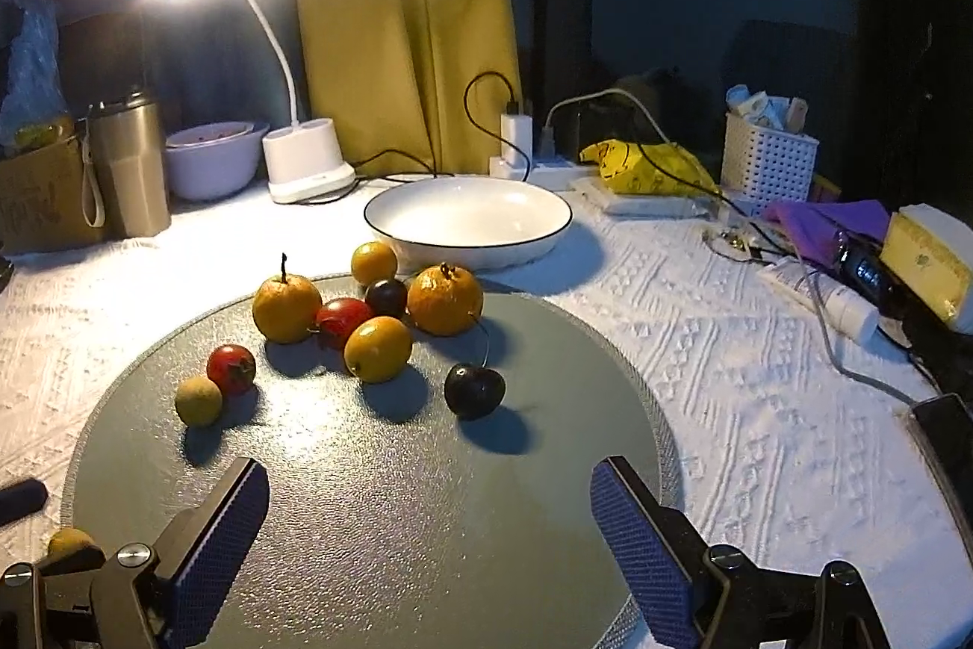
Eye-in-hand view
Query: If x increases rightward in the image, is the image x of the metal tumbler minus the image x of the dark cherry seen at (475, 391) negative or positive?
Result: Negative.
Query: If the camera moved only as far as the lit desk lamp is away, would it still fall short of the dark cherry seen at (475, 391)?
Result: No.
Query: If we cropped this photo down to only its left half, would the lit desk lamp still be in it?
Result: Yes.
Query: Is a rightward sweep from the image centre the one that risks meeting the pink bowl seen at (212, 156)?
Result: No.
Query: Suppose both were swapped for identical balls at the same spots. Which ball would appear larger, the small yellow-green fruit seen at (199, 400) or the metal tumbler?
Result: The small yellow-green fruit.
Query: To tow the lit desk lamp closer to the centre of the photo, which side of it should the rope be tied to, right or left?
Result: Right.
